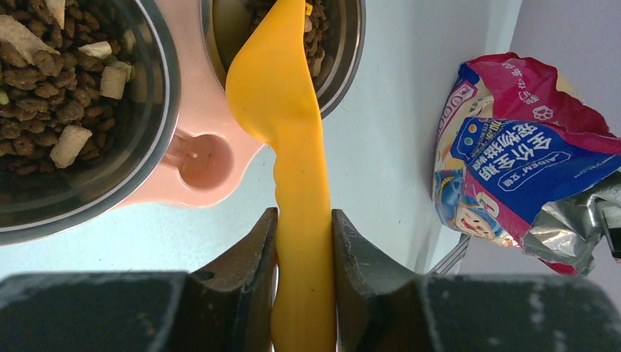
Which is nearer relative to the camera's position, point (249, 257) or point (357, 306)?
point (357, 306)

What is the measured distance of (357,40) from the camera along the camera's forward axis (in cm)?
24.0

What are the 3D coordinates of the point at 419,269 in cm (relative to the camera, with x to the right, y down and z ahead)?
(23.3, 20.3, 68.6)

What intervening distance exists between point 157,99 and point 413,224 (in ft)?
1.68

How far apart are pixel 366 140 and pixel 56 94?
30.6 cm

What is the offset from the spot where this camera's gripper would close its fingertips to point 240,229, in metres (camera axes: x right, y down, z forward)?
(-0.064, 0.031, 0.139)

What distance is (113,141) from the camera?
166 millimetres

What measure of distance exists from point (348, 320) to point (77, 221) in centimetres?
13.7

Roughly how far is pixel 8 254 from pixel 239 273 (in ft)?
0.60

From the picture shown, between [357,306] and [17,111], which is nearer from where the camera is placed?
[357,306]

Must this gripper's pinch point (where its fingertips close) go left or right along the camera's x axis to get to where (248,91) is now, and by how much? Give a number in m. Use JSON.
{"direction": "left", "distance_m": 0.028}

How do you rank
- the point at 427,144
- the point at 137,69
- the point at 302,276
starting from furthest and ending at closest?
the point at 427,144 > the point at 137,69 > the point at 302,276

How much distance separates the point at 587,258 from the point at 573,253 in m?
0.02

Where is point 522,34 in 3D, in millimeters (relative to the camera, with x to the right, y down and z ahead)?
(469, -318, 696)

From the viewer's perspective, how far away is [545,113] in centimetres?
40.0

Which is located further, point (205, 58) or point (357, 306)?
point (205, 58)

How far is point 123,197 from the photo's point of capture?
15.5 cm

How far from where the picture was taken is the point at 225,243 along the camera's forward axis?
0.28m

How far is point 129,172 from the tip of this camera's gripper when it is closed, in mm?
91

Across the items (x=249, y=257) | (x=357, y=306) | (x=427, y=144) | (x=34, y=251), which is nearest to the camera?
(x=357, y=306)

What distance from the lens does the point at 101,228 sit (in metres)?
0.20

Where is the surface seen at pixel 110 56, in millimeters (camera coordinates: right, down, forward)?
(-103, -61, 159)

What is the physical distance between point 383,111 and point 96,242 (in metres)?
0.32

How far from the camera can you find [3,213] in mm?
132

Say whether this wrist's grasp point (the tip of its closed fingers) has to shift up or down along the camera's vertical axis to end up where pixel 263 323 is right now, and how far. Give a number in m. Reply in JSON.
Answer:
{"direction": "down", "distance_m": 0.019}

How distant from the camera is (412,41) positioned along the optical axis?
39.1cm

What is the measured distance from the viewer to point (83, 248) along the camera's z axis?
20.0 centimetres
